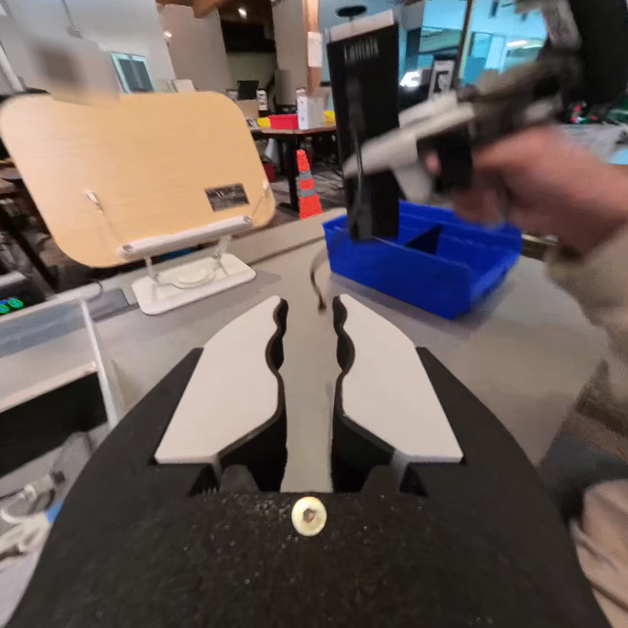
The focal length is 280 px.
Along the camera's viewing axis, the surface at 1,83 is 4.09 metres out.
Along the camera's viewing axis, the grey table at 305,351 is 0.41 metres out.
Along the camera's viewing axis, the blue bin at 421,264 is 0.42 metres out.
Along the camera's viewing axis, the white stand at 134,177 is 0.44 metres out.
